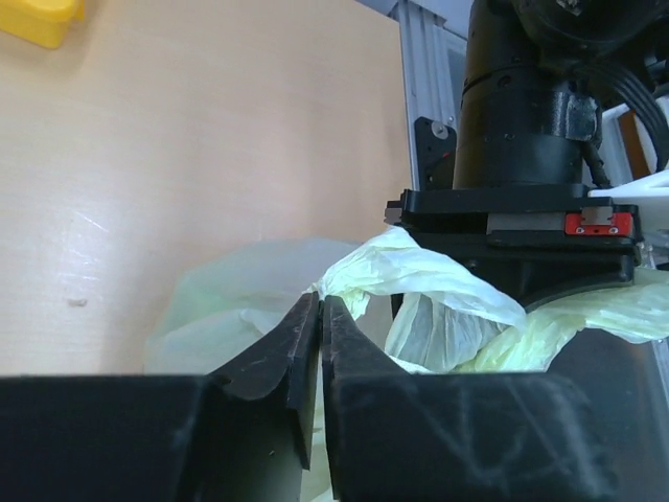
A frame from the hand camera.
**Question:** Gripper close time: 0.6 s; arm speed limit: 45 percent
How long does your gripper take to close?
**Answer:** My gripper takes 0.6 s to close.

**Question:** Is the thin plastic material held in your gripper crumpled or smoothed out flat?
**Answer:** Crumpled and twisted

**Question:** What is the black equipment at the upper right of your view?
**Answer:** Part of another robot arm

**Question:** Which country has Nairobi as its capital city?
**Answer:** Kenya

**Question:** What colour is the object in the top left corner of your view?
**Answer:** The object in the top left corner is yellow.

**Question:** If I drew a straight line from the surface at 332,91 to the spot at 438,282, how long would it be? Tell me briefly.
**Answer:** Straight line: 0.41 metres.

